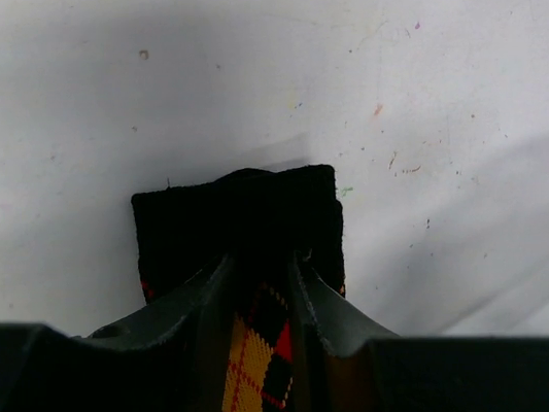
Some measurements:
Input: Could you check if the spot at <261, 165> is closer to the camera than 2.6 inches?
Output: No.
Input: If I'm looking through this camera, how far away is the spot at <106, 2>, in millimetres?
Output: 115 millimetres.
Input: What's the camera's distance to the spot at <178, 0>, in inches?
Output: 4.9 inches.
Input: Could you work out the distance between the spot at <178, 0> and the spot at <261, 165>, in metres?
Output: 0.063 metres.
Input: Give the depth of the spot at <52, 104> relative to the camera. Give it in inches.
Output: 4.5 inches.
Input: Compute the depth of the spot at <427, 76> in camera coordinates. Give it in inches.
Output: 7.6 inches.
